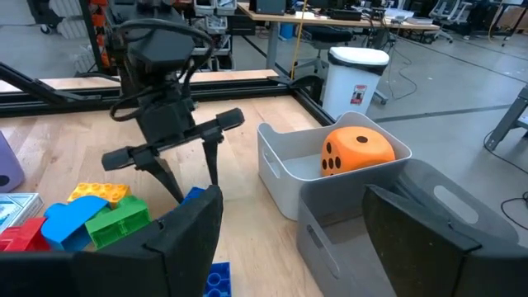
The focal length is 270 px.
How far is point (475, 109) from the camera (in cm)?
287.9
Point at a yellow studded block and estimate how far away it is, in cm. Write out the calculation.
Pixel: (110, 192)
Endpoints: (72, 192), (124, 196)
Size in the image = √((124 - 72)² + (196 - 192)²) = 52 px
Actual size ≈ 6.3 cm
Depth = focal length × actual size / size in the image = 270 × 6.3 / 52 = 32.7 cm
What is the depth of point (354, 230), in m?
0.35
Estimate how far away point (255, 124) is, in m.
0.55
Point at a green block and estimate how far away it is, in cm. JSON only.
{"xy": [112, 223], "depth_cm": 29.3}
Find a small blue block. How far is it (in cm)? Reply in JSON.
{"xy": [64, 233], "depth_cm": 27.4}
